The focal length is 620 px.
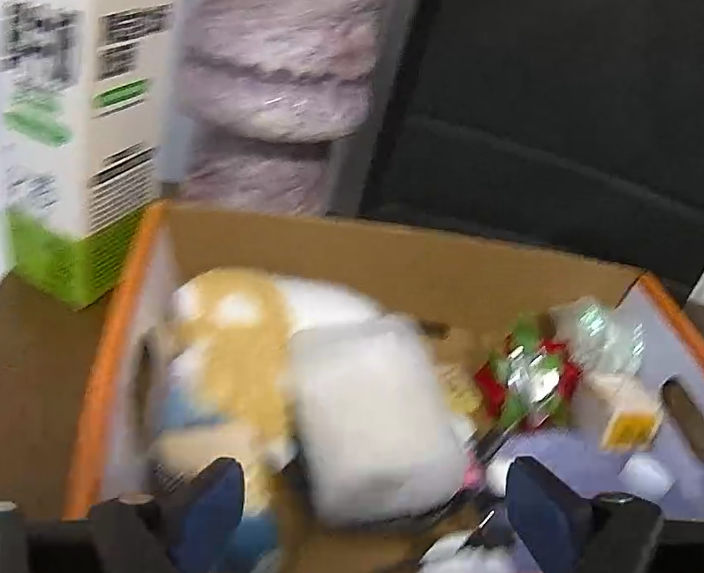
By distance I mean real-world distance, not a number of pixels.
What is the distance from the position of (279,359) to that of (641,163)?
278mm

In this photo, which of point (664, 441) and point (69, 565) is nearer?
point (69, 565)

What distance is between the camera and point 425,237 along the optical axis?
0.367 meters

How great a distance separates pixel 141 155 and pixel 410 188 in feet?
0.563

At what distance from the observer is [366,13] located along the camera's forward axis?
0.355 metres

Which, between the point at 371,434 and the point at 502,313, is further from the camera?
the point at 502,313

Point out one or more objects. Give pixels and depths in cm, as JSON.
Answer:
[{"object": "milk carton", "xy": [83, 108], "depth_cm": 28.0}]

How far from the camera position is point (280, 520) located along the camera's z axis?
0.260m

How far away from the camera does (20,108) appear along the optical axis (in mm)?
294

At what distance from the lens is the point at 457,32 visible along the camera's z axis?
1.142ft

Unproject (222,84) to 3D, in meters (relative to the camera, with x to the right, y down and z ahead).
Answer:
(-0.078, -0.122, 0.357)

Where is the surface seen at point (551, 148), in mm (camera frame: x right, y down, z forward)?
(130, -92, 387)

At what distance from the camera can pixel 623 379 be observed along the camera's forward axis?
1.144 ft

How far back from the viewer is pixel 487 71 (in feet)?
1.188

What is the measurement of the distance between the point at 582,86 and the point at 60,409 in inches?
14.10

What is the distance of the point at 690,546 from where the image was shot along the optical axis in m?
0.084

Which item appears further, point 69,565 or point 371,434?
point 371,434

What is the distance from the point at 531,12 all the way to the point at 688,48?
0.110 m
